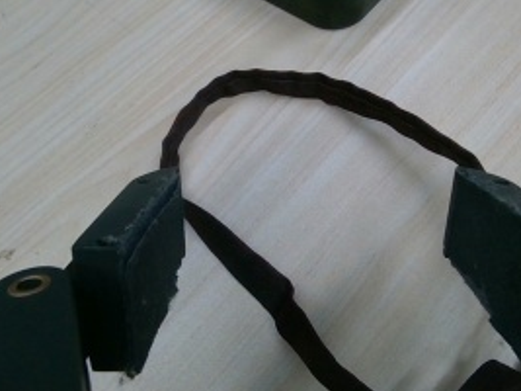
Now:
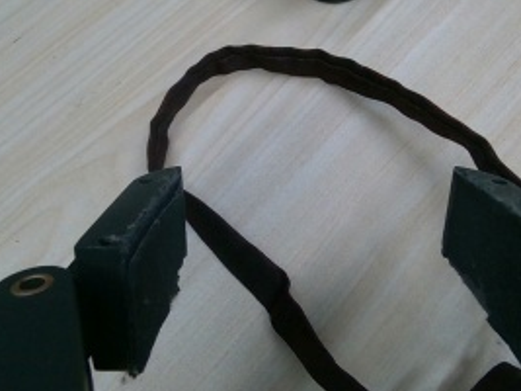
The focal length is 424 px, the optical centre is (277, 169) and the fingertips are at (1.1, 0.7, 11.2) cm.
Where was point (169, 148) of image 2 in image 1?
[180, 165]
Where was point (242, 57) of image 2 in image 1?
[248, 80]
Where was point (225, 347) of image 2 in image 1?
[233, 351]
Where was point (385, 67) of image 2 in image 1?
[381, 89]
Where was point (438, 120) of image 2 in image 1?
[430, 137]
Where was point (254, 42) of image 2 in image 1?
[259, 66]
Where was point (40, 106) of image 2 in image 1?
[58, 127]
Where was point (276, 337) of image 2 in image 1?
[281, 341]
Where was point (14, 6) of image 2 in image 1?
[34, 34]
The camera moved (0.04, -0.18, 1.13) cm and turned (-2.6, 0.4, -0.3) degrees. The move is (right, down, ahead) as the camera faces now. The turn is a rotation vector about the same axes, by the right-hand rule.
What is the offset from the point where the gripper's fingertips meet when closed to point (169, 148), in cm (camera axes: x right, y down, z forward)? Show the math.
In image 1: (180, 165)
Lens distortion: small
With the camera's turn undone = (180, 165) rotated by (2.6, -0.4, 0.3) degrees = (177, 145)
Parallax in x = 177 − 169 = 8 px, too small to triangulate
Depth by eye ≈ 17.5 cm
Right of the camera = (x − centre x) × depth ÷ focal length = (169 − 277) × 17.5 ÷ 424 = -4.5 cm
Down from the camera = (y − centre y) × depth ÷ focal length = (148 − 169) × 17.5 ÷ 424 = -0.9 cm
From the fingertips = (right, down, depth) − fingertips = (-4.5, -0.9, 17.5) − (1.1, 0.7, 11.2) = (-5.6, -1.6, 6.3) cm
Between the fingers? no
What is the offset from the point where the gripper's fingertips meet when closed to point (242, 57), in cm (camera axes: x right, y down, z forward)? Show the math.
In image 1: (248, 80)
Lens distortion: small
With the camera's turn undone = (248, 80) rotated by (2.6, -0.4, 0.3) degrees = (245, 59)
Parallax in x = 245 − 242 = 3 px, too small to triangulate
Depth by eye ≈ 18.7 cm
Right of the camera = (x − centre x) × depth ÷ focal length = (242 − 277) × 18.7 ÷ 424 = -1.5 cm
Down from the camera = (y − centre y) × depth ÷ focal length = (57 − 169) × 18.7 ÷ 424 = -4.9 cm
From the fingertips = (right, down, depth) − fingertips = (-1.5, -4.9, 18.7) − (1.1, 0.7, 11.2) = (-2.6, -5.6, 7.5) cm
Between the fingers? no
